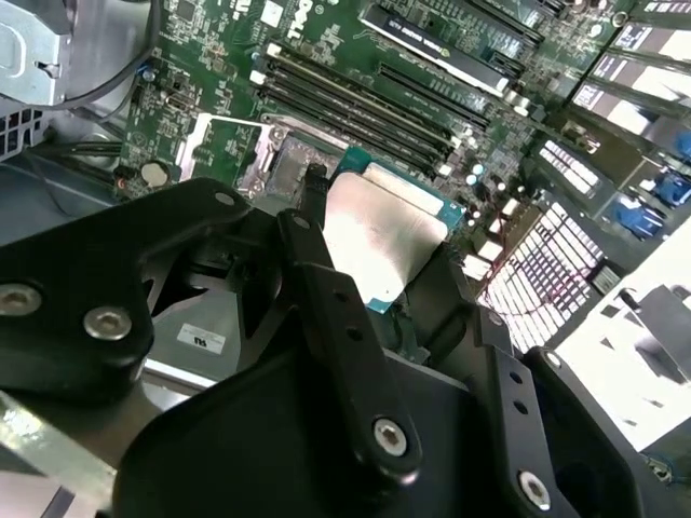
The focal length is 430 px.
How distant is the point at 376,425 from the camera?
2.44 inches

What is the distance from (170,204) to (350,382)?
0.186 ft

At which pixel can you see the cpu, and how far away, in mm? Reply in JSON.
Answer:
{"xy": [381, 233], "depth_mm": 144}

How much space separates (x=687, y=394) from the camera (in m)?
0.490

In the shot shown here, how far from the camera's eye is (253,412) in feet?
0.210

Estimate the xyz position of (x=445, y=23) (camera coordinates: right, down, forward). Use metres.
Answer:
(0.068, -0.156, 0.283)

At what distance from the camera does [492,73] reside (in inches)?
9.23

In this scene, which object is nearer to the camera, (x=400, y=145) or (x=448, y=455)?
(x=448, y=455)

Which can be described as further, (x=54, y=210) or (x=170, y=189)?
(x=54, y=210)

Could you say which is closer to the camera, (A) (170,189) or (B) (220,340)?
(A) (170,189)

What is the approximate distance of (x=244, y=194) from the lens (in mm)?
345

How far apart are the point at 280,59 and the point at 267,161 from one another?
7.3 centimetres

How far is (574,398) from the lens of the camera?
0.316ft

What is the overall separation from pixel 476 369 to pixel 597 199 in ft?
0.619

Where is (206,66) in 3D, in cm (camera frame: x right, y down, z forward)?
(-9.7, -13.5, 30.1)

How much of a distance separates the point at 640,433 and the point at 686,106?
47.9 cm

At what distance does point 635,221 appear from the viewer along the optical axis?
0.718ft

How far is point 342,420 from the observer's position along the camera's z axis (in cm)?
6.2
